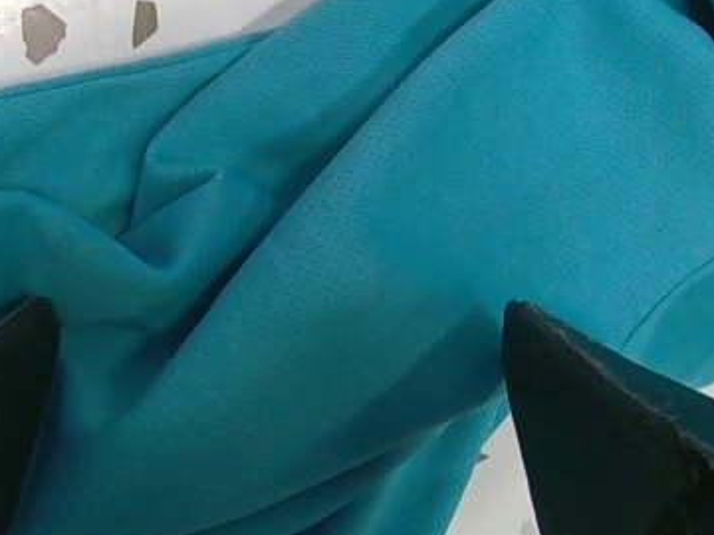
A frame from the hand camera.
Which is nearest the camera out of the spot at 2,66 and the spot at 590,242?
The spot at 2,66
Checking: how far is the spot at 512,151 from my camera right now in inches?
6.3 inches
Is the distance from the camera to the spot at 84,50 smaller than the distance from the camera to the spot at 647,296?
Yes
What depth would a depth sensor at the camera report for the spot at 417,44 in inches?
6.5 inches
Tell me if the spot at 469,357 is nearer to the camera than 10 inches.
Yes
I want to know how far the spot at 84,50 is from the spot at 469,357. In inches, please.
3.9 inches
